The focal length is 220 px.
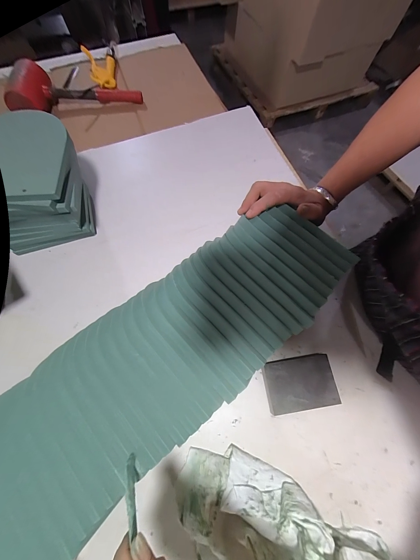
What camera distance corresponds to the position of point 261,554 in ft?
0.816

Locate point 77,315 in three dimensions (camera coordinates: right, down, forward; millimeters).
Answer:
(-230, 61, 375)

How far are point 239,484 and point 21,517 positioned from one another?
229 mm

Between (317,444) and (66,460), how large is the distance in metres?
0.320

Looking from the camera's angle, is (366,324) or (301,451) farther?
(366,324)

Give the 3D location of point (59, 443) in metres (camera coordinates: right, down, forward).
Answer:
(-0.145, 0.158, 0.208)

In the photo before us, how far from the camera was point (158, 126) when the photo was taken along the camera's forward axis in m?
1.054

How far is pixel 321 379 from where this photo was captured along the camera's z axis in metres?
0.315

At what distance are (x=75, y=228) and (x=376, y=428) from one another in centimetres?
58.2

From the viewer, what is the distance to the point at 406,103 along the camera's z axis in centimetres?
28.0

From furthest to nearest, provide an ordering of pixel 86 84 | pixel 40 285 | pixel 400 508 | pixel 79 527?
pixel 86 84
pixel 40 285
pixel 400 508
pixel 79 527

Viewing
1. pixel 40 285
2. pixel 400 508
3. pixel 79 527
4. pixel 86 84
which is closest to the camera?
pixel 79 527

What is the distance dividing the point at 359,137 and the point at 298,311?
11.12 inches

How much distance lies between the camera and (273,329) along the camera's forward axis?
0.818ft

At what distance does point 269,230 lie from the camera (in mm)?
301

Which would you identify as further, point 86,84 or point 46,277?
point 86,84

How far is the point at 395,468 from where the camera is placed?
30.3 cm

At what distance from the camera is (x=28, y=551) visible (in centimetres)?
18.0

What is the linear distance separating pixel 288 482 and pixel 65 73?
1.110 metres

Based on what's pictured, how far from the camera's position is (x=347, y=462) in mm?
304

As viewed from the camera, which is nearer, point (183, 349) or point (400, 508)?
point (183, 349)

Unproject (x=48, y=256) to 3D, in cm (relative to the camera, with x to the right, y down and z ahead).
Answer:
(-30.8, -4.5, 41.1)

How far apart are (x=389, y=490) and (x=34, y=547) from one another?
414 millimetres
